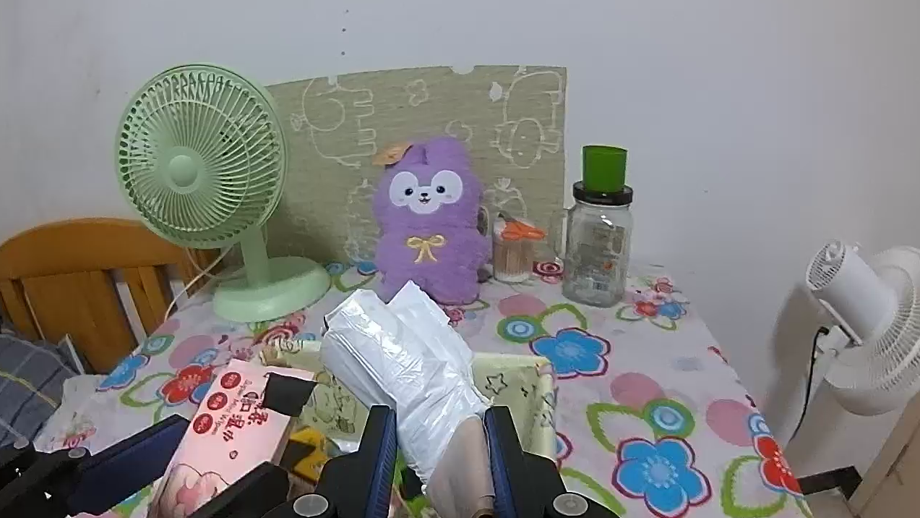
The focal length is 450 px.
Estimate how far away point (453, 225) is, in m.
0.521
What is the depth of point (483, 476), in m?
0.097
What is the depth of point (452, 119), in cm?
56.7
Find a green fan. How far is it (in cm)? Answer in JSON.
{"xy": [200, 175], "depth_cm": 40.0}
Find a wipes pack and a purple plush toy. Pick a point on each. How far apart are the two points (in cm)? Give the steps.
Wipes pack: pixel (233, 428), depth ≈ 13.9 cm
Purple plush toy: pixel (428, 222), depth ≈ 51.8 cm
Difference across the image ≈ 15.4 cm
Depth difference = 51.8 - 13.9 = 37.9 cm
Distance = sqrt(difference across the image^2 + depth difference^2) = sqrt(15.4^2 + 37.9^2) = 40.9 cm
